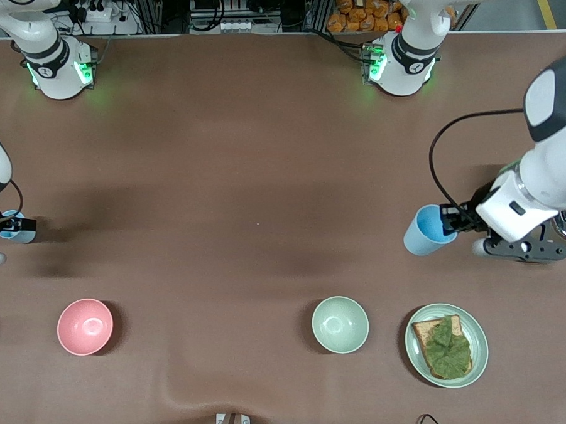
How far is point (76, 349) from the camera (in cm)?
100.4
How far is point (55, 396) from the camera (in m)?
0.99
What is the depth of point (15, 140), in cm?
123.2
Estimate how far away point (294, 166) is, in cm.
118.4
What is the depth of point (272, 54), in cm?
130.7
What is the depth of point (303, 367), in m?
0.99
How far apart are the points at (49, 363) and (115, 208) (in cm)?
42.8
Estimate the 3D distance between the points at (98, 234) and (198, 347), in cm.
40.5
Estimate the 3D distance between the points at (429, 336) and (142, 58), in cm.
115.8
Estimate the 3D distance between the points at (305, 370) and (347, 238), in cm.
35.7
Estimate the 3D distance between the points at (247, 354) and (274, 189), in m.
0.45
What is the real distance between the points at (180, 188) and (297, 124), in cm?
40.0
